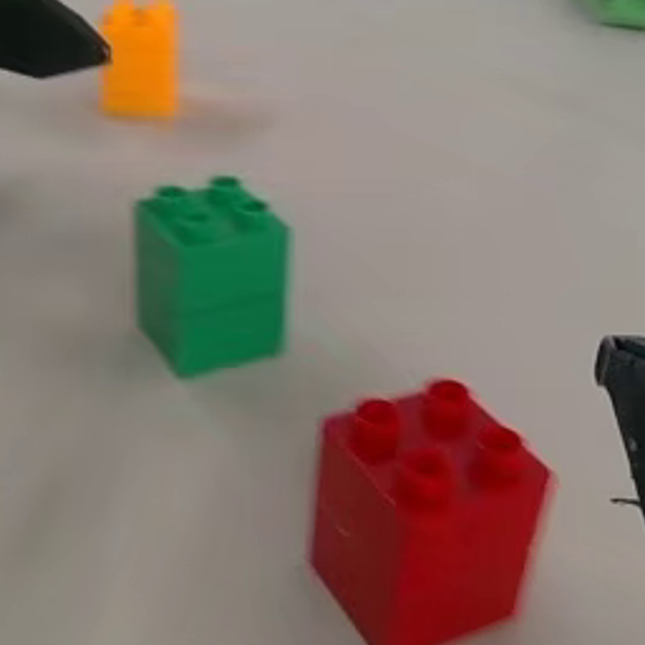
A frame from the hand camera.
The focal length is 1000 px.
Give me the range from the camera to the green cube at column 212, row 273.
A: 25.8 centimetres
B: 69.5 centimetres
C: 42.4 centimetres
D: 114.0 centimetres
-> A
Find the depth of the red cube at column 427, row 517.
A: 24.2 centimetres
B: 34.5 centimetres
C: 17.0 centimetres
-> C
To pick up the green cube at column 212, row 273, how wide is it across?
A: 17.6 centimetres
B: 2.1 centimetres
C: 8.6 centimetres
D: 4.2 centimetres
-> D
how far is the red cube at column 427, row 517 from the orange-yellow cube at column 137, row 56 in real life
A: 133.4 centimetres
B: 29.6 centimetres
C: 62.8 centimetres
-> B
